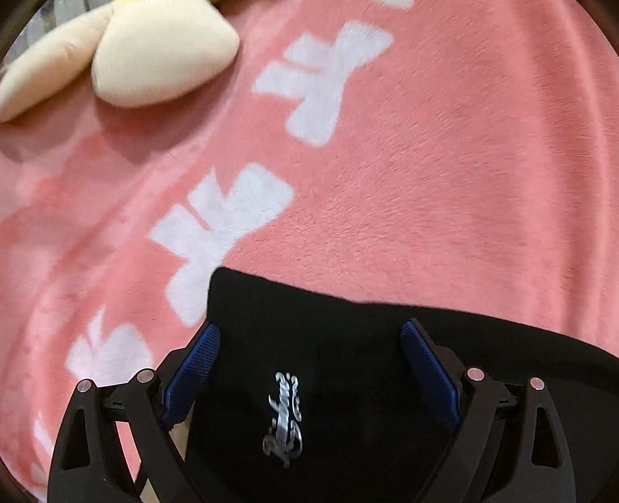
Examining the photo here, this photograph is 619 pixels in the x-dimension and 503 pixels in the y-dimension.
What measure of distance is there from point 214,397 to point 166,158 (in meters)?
0.194

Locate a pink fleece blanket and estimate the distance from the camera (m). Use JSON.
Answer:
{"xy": [429, 169], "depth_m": 0.143}

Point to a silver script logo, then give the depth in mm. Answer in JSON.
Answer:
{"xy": [283, 418], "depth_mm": 104}

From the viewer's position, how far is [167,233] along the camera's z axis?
0.167 metres

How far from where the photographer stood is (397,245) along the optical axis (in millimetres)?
144

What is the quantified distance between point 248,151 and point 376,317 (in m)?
0.155

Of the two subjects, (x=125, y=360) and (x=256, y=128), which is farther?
(x=256, y=128)

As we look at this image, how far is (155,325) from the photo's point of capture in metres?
0.136

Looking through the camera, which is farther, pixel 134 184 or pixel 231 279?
pixel 134 184

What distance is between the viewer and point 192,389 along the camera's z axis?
0.259 feet

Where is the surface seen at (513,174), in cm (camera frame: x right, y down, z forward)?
(14.0, -5.4, 11.9)

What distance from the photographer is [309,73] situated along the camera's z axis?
16.8 centimetres

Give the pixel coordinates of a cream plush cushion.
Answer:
[150,57]

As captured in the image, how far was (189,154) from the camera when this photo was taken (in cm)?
19.0

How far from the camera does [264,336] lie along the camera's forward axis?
0.413 ft

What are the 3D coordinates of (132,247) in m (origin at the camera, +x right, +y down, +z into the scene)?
(-0.141, -0.004, 0.160)

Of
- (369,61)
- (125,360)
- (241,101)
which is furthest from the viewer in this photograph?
(241,101)

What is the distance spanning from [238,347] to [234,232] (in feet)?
0.253

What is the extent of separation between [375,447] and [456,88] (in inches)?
9.23

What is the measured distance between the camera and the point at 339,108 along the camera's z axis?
163 millimetres
